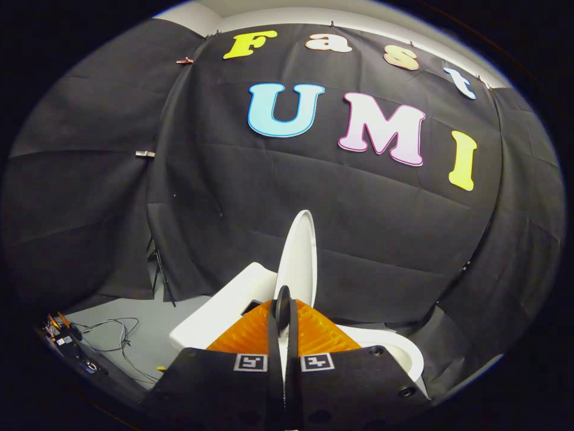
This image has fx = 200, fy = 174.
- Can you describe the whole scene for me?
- A black gripper with orange parts and small printed markers is in front of some white objects, with an upright white piece at its tip. Behind it hangs a large black cloth with colorful letters reading "Fast UMI". Some cables and small items lie on the grey floor at the lower left.
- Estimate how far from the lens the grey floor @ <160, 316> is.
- 38.2 inches.
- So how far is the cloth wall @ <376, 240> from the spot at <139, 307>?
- 63.5 inches.
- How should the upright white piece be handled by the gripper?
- Grip its edge gently and move it slowly.
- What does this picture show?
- It shows a fisheye view of a black and orange gripper by some white objects, in front of a black cloth backdrop with colorful lettering.
